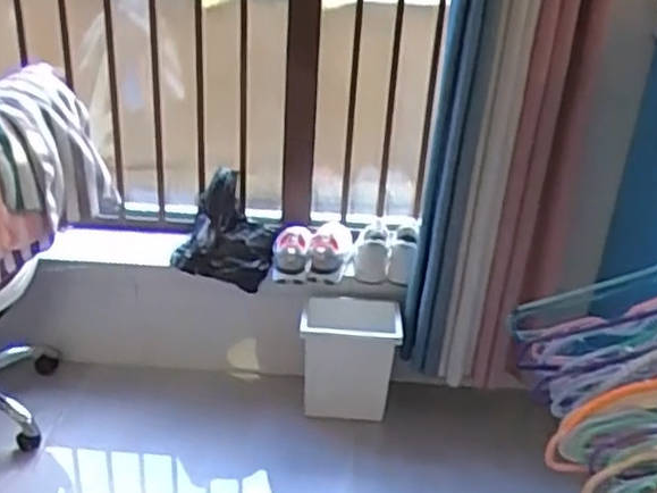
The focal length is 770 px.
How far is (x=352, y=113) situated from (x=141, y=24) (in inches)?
34.56

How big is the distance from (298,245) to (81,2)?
0.957 meters

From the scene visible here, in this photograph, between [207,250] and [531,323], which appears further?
[207,250]

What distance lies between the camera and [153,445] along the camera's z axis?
7.997 ft

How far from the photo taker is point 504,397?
2.138 m

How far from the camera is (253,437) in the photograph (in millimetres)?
2343

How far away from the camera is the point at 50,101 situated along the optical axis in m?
1.679

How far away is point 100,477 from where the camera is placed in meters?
2.569

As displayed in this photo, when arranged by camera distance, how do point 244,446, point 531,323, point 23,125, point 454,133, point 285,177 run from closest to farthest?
point 531,323 → point 23,125 → point 454,133 → point 244,446 → point 285,177

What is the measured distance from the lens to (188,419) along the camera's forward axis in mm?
2354

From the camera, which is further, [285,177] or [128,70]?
[285,177]

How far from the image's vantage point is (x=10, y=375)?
2.257 meters

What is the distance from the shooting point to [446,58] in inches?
70.30

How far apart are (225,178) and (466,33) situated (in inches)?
37.02

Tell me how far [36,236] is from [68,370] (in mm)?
662

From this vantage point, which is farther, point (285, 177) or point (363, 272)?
point (285, 177)

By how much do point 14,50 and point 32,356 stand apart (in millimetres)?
885

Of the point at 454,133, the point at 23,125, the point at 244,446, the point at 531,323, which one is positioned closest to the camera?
the point at 531,323

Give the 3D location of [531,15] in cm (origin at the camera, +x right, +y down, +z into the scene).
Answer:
(43.3, -49.3, 165.9)

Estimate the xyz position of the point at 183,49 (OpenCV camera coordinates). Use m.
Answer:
(-0.492, -0.667, 2.589)

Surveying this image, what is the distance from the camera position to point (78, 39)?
2.246 meters

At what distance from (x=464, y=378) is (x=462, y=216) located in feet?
1.579

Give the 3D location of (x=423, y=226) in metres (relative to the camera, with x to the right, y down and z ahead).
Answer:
(0.292, -0.061, 2.374)
